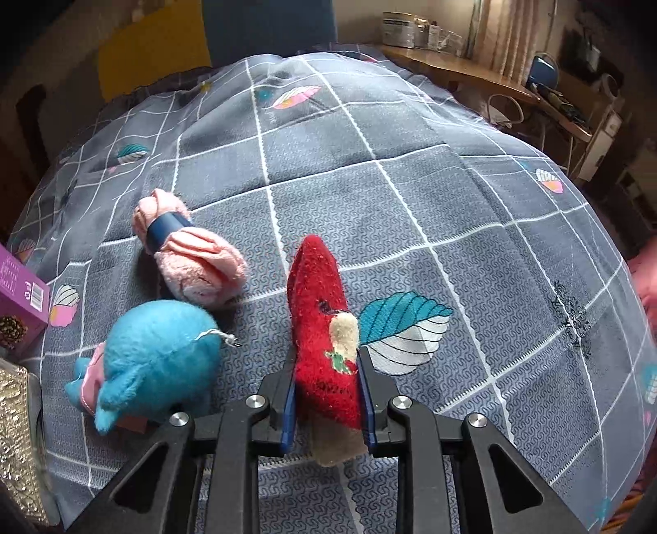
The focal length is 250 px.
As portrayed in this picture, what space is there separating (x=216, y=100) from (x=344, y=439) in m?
0.47

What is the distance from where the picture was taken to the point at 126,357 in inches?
3.12

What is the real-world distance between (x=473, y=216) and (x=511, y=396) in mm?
148

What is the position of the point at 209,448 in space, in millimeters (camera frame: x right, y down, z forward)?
(-36, 50, 60)

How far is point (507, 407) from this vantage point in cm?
11.7

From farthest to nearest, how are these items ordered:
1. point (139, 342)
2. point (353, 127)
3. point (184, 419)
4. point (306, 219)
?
point (353, 127)
point (306, 219)
point (139, 342)
point (184, 419)

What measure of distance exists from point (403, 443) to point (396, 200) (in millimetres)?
185

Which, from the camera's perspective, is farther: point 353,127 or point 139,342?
point 353,127

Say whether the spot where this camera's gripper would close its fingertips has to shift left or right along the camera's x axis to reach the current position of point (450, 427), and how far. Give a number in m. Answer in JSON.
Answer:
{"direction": "right", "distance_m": 0.039}

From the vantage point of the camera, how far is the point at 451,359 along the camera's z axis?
13.8 cm

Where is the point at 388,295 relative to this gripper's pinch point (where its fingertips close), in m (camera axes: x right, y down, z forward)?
(0.039, -0.031, 0.031)

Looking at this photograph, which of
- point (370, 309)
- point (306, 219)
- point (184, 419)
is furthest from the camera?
point (306, 219)

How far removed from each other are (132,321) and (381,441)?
112 mm

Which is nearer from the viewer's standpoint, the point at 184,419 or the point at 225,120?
the point at 184,419

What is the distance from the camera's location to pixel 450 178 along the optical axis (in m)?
0.21

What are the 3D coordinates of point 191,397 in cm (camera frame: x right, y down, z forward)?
(-7.0, 5.7, 10.8)

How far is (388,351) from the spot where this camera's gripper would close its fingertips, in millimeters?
38

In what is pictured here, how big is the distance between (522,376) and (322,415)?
0.14 meters

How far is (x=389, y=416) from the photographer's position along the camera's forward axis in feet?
0.24

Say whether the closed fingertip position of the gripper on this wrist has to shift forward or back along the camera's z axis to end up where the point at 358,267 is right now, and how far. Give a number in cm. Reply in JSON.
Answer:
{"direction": "forward", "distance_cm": 4.2}

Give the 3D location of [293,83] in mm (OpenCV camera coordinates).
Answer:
(-48, -297, 277)

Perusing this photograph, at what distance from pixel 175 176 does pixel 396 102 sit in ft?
0.94

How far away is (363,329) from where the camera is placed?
15.1 centimetres

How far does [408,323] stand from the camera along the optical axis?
0.493 feet

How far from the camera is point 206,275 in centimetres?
13.1

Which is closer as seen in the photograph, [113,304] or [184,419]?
[184,419]

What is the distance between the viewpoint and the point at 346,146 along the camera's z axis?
0.23 m
